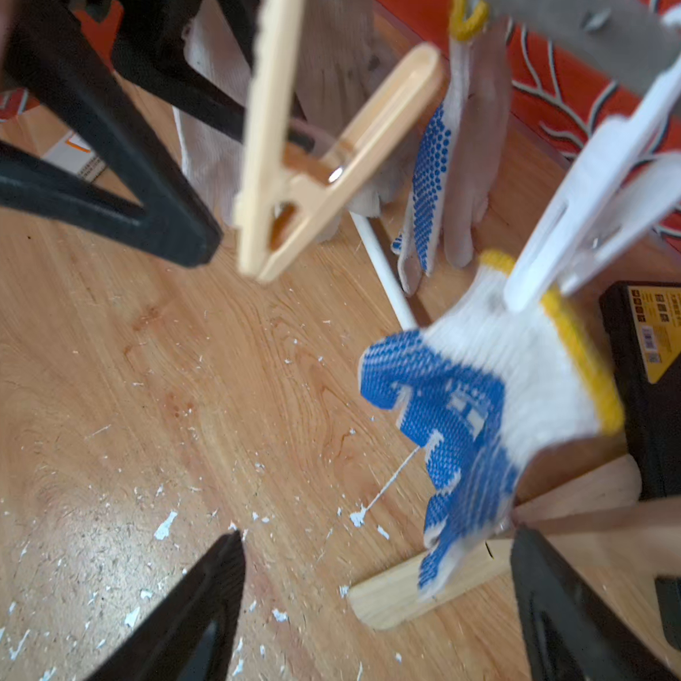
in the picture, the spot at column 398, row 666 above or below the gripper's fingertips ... below
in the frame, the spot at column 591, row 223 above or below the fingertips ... above
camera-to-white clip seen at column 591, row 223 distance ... 9.5cm
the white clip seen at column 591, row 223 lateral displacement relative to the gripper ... 5.2cm right
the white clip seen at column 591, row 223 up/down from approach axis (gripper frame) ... 6.8cm up
